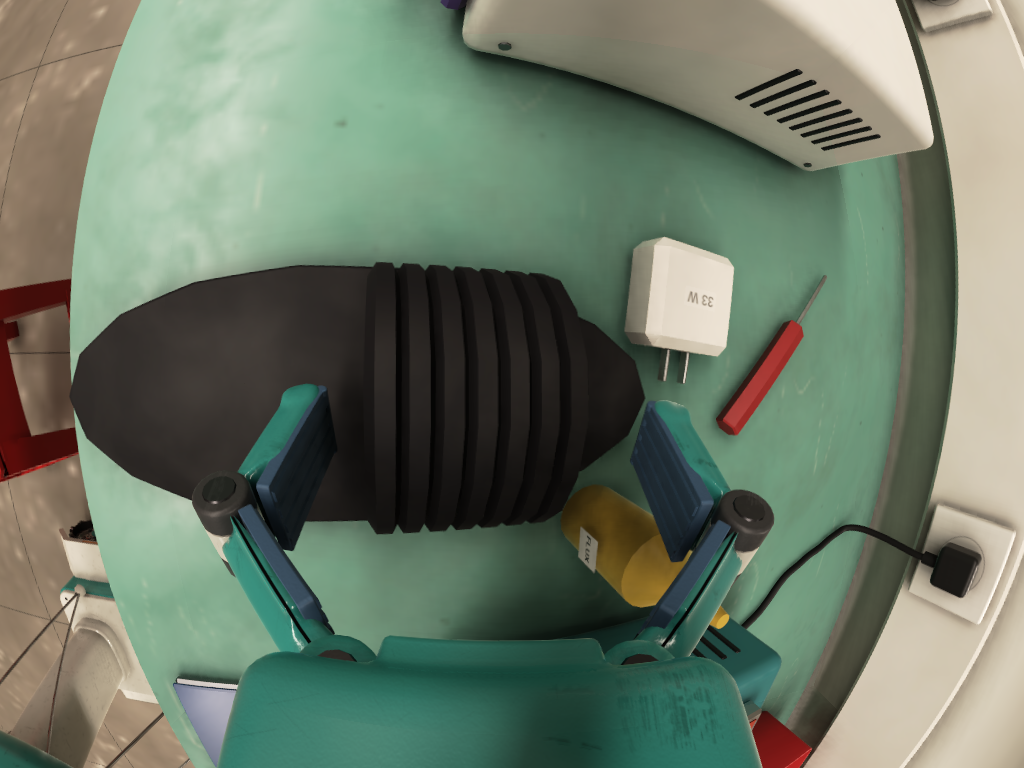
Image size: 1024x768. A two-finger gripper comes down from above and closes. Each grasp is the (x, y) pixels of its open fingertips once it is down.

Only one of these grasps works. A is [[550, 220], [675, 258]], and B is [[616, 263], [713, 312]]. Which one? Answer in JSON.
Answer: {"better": "B", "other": "finger_hits_object"}

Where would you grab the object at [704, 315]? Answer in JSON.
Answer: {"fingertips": [[634, 360], [701, 243]]}

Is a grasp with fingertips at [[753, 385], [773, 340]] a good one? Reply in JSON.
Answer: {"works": false, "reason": "too_narrow"}

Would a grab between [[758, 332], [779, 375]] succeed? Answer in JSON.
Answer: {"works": true}

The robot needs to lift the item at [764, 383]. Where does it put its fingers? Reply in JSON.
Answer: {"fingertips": [[734, 350], [761, 414]]}

